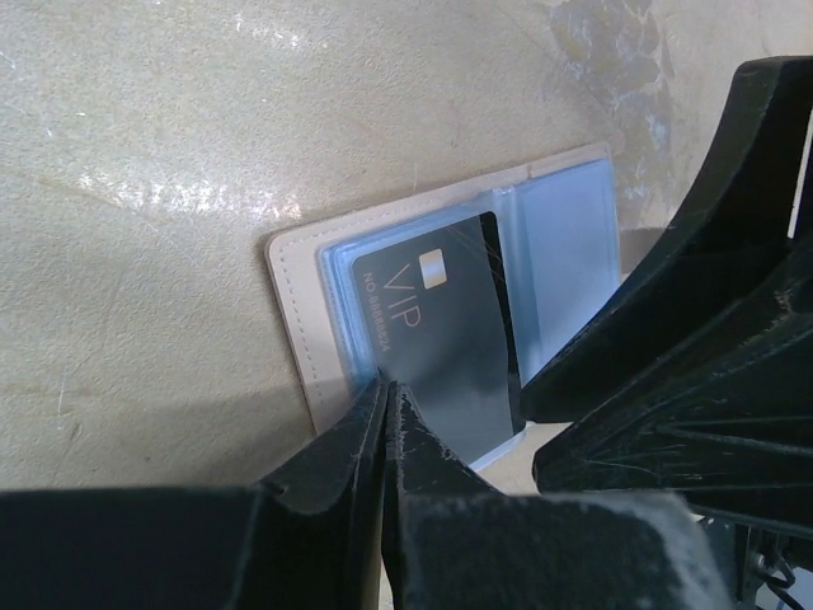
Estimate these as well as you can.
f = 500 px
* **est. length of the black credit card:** 81 millimetres
